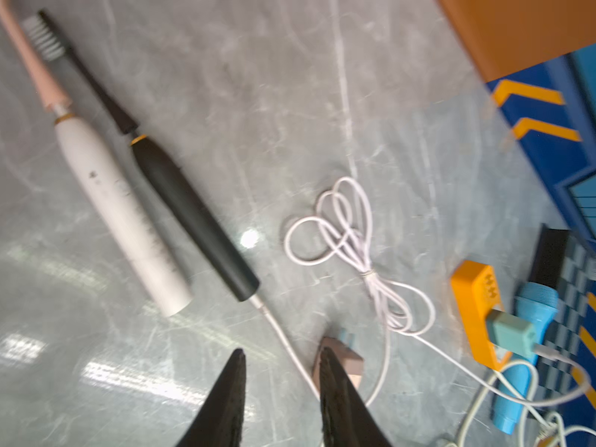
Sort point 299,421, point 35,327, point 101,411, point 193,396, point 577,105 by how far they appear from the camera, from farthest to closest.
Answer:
1. point 577,105
2. point 299,421
3. point 193,396
4. point 101,411
5. point 35,327

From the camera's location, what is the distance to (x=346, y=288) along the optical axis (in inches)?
11.07

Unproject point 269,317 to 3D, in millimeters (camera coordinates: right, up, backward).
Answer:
(-26, -78, -224)

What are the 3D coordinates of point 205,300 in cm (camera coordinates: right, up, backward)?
(-7.8, -6.1, -20.8)

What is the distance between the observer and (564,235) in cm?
47.7

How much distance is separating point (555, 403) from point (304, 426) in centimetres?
51.3

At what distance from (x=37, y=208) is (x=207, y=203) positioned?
107 mm

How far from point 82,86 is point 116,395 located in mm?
208

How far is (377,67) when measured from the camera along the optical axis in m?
0.28

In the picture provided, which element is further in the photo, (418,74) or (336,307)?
(418,74)

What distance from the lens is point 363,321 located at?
11.65 inches

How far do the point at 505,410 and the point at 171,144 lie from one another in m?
0.61

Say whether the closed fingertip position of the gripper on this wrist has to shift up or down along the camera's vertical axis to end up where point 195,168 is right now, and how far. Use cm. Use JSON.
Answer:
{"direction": "up", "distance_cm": 9.1}

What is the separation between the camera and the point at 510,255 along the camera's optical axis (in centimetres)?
45.3

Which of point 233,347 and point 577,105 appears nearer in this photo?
point 233,347

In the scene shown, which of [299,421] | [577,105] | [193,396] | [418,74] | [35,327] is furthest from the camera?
[577,105]

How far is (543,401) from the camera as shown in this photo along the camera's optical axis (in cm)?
45.5

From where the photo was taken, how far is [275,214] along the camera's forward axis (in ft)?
0.77

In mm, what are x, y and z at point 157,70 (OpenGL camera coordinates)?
(-105, 107, -180)

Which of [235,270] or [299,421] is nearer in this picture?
[235,270]

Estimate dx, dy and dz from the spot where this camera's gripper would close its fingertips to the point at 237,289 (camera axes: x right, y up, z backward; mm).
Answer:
(-45, -1, -105)

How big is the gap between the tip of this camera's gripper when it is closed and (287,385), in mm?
187

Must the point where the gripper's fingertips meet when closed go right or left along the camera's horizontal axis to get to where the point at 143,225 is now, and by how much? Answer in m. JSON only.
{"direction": "left", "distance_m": 0.100}

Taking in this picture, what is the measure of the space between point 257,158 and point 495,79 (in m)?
0.42

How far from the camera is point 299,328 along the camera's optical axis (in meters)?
0.26

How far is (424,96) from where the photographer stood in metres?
0.32

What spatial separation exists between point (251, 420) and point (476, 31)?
20.96 inches
